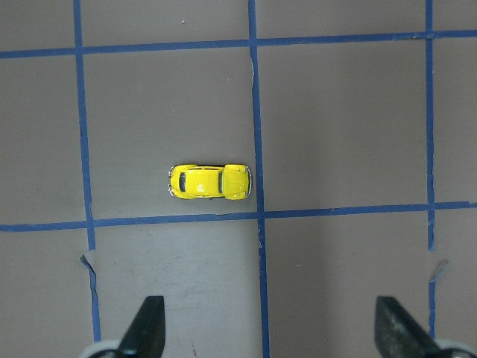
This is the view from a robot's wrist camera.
The physical length of the yellow beetle car at x=191, y=180 comes to roughly 11.4 centimetres.
The estimated width of the yellow beetle car at x=191, y=180 is 4.4 centimetres.
